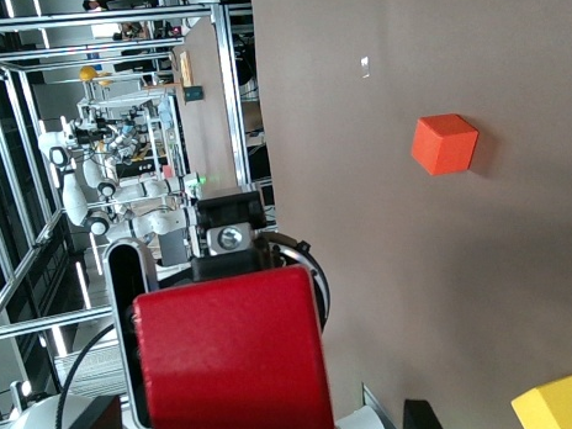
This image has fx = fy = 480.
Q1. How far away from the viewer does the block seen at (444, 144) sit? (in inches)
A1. 20.2

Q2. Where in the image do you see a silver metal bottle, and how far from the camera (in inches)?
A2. not in frame

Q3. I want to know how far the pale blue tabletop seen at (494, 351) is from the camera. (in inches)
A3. pale blue tabletop not found

